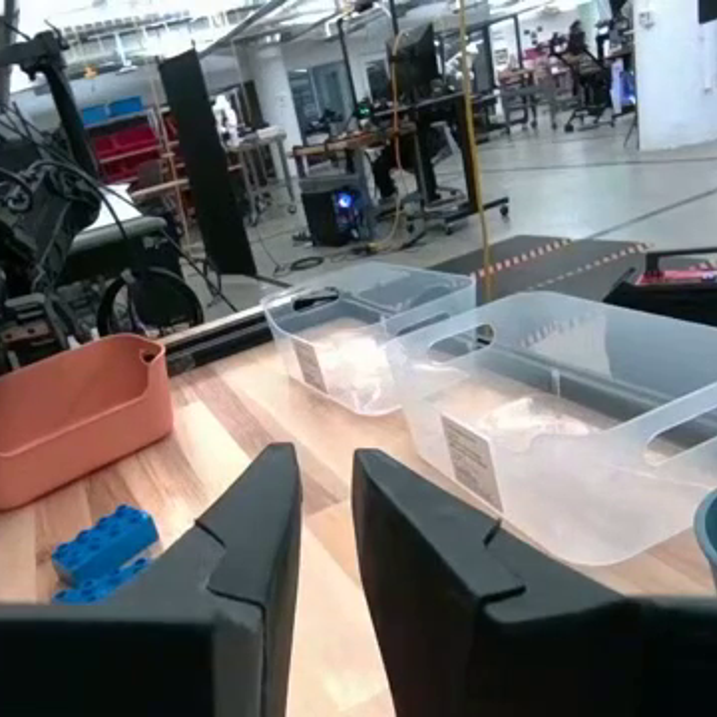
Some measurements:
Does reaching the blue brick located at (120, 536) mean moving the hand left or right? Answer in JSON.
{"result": "left"}

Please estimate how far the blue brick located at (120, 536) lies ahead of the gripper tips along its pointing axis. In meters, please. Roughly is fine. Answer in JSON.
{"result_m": 0.27}

